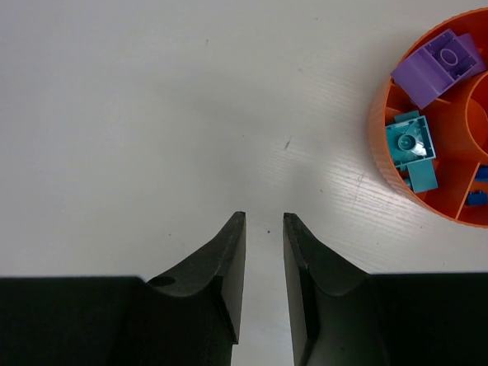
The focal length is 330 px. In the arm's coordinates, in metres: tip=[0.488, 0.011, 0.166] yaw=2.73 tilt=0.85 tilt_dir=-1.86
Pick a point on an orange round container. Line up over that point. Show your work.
Orange round container: at (476, 120)
Going straight down, the gripper lands at: (290, 190)
Offset right in the picture: about 0.163 m
Offset up in the picture: about 0.062 m
Picture right, in the arm's axes = (cos(yaw), sin(yaw)) = (cos(2.73), sin(2.73)) = (-0.916, 0.400)
Picture up, in the arm's axes = (-sin(yaw), cos(yaw)) = (-0.400, -0.916)
Move = offset right * picture right + offset up * picture up = 0.163 * (-0.916, 0.400) + 0.062 * (-0.400, -0.916) = (-0.174, 0.008) m
New position = tip + move = (0.488, 0.011) + (-0.174, 0.008) = (0.314, 0.019) m
Distance to move = sqrt((-0.174)^2 + 0.008^2) = 0.174 m
Lined up before moving (within 0.02 m)? 0.174 >= 0.02, so no
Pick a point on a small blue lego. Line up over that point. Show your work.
Small blue lego: at (409, 139)
Going straight down, the gripper lands at: (290, 190)
Offset right in the picture: about 0.095 m
Offset up in the picture: about 0.043 m
Picture right, in the arm's axes = (cos(yaw), sin(yaw)) = (cos(2.73), sin(2.73)) = (-0.916, 0.400)
Picture up, in the arm's axes = (-sin(yaw), cos(yaw)) = (-0.400, -0.916)
Move = offset right * picture right + offset up * picture up = 0.095 * (-0.916, 0.400) + 0.043 * (-0.400, -0.916) = (-0.104, -0.001) m
New position = tip + move = (0.488, 0.011) + (-0.104, -0.001) = (0.384, 0.010) m
Distance to move = sqrt((-0.104)^2 + (-0.001)^2) = 0.104 m
Lined up before moving (within 0.02 m)? 0.104 >= 0.02, so no
